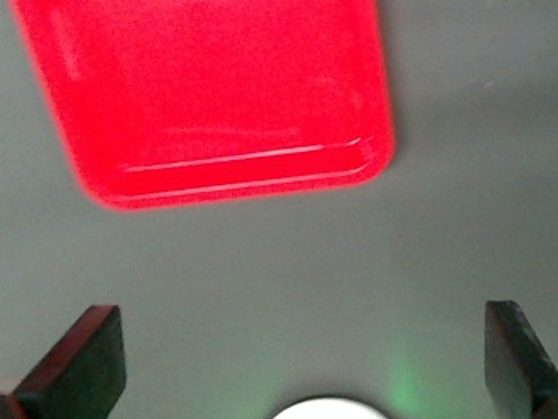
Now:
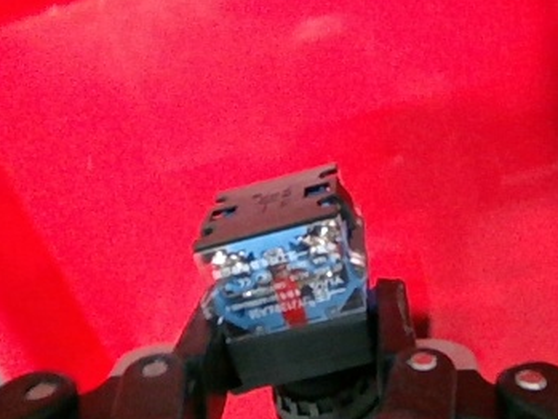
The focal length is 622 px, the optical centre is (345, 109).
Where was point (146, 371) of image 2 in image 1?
on the gripper
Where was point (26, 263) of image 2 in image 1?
out of view
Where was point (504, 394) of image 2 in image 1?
on the gripper
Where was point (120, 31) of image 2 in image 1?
out of view
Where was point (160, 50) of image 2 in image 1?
out of view
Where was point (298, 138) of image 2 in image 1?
out of view
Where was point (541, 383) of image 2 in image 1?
on the gripper
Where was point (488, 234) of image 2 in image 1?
out of view
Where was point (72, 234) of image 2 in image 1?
out of view
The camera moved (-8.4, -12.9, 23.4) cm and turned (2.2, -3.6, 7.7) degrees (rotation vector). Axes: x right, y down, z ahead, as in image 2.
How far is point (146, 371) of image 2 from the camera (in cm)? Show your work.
In image 1: it moves with the camera, so can't triangulate
Depth ≈ 11.6 cm
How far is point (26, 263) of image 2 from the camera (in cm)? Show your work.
In image 1: out of view, so can't triangulate
Depth ≈ 24.5 cm
